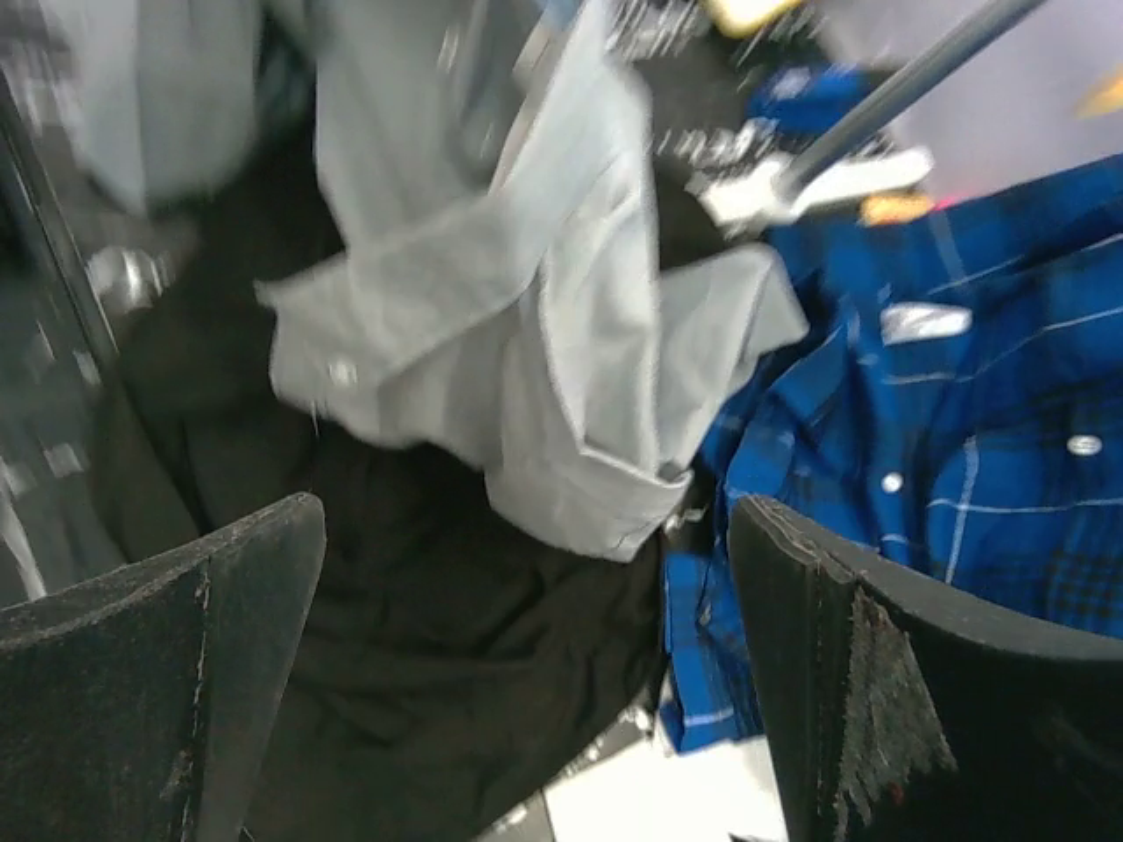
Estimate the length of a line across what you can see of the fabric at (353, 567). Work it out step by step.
True size ≈ 36.7 cm
Endpoints: (140, 315), (539, 787)
Apparent size = √((539 − 140)² + (787 − 315)²) = 618 px
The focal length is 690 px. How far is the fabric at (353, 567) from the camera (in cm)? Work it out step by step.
Distance from the camera = focal length × true size / apparent size = 690 × 36.7 / 618 = 41.0 cm
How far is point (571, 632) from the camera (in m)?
0.433
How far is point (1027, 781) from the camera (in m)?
0.062
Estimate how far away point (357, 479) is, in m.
0.386
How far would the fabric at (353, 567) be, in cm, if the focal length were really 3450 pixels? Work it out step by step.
Distance from the camera = focal length × true size / apparent size = 3450 × 36.7 / 618 = 204.9 cm
